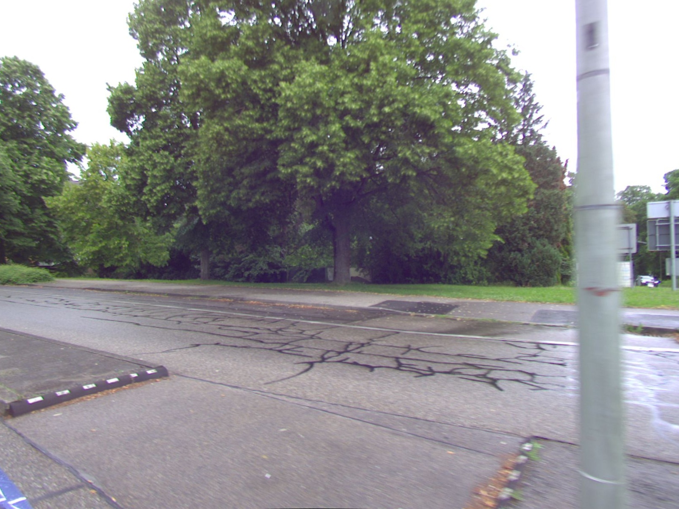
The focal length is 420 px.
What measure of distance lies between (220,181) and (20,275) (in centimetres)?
1700

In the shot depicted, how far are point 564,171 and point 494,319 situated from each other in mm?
20900

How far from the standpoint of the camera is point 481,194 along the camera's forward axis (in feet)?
50.4

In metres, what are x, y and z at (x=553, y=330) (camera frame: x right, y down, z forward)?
(4.68, 1.62, 9.53)

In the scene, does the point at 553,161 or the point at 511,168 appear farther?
the point at 553,161

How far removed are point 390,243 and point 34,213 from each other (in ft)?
98.9

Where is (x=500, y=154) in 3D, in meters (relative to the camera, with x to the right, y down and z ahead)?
(4.74, -2.87, 12.76)

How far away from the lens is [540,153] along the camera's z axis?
25483 mm

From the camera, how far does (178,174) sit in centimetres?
1937

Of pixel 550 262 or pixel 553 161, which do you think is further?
pixel 553 161

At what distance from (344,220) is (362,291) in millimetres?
2849

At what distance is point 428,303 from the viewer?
13512 millimetres

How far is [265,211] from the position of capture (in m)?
22.4

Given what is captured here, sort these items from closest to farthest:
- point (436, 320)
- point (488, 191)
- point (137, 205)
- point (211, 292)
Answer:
point (436, 320), point (488, 191), point (211, 292), point (137, 205)

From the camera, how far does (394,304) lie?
1383 centimetres

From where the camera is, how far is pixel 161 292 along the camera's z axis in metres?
18.5

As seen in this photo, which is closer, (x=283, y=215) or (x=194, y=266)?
(x=283, y=215)

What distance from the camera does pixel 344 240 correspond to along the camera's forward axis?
62.0 ft

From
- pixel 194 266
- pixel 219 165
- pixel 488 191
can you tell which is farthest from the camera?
pixel 194 266

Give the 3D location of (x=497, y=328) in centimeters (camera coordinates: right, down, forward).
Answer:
(344, 158, 943)

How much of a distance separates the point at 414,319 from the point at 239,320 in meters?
4.47

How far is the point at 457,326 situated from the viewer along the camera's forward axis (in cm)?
1000

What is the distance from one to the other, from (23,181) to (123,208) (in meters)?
18.5
